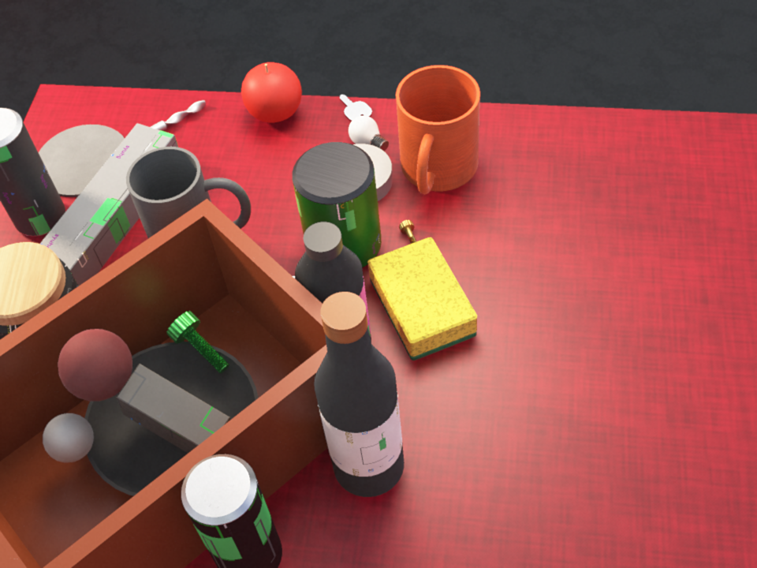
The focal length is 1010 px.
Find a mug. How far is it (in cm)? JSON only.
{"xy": [438, 140], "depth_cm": 95.8}
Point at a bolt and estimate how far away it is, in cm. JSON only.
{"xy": [188, 332], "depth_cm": 88.0}
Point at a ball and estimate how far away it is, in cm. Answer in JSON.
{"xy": [68, 438], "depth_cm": 80.4}
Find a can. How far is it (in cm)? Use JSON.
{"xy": [25, 180], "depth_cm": 95.3}
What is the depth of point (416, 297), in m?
0.904
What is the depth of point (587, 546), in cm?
79.5
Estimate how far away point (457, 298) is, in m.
0.901
